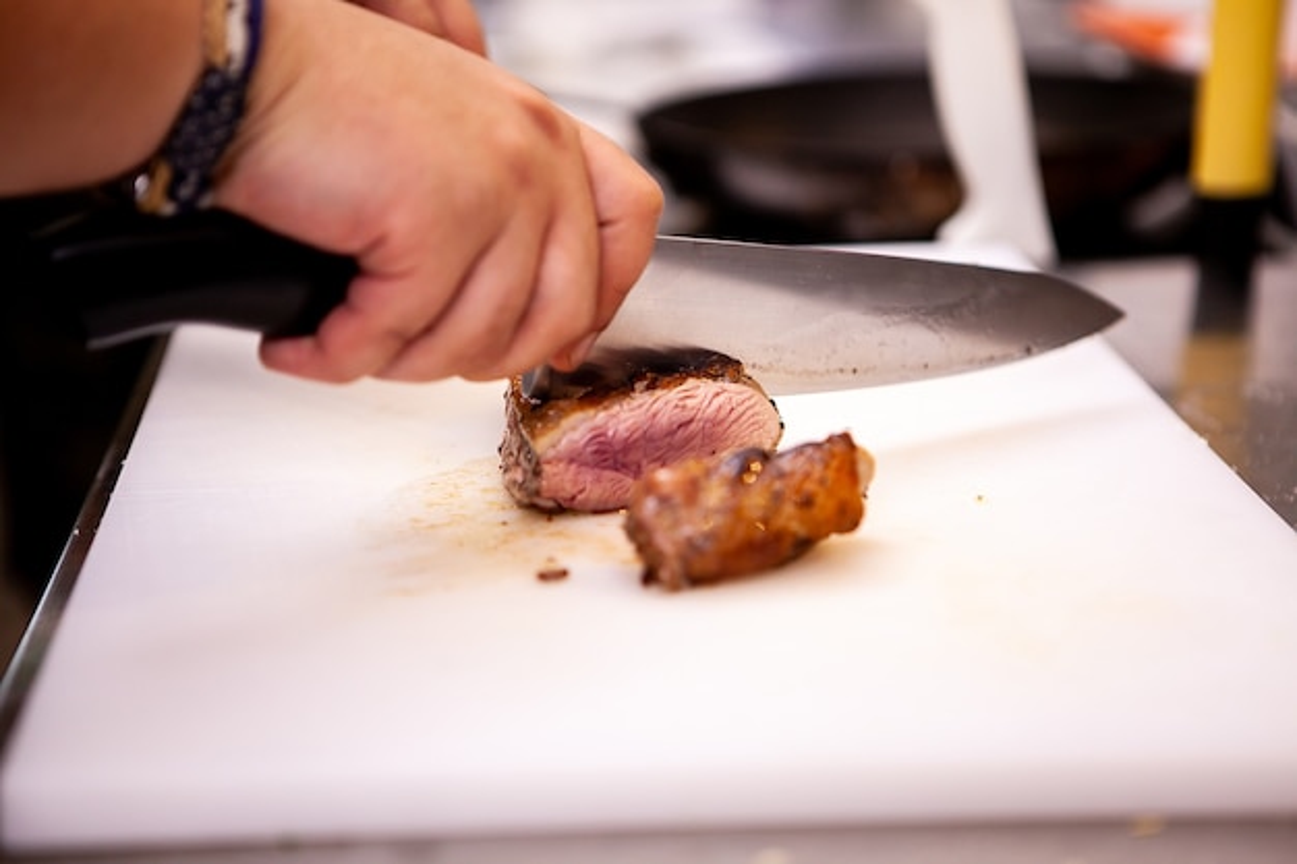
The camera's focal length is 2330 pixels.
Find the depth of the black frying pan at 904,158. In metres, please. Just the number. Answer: 1.033
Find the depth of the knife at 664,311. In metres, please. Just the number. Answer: 0.748
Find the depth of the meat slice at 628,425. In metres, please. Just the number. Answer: 0.734
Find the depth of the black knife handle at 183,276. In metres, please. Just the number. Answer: 0.632
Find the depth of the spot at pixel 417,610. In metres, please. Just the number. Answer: 0.661
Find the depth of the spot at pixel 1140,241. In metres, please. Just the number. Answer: 1.104
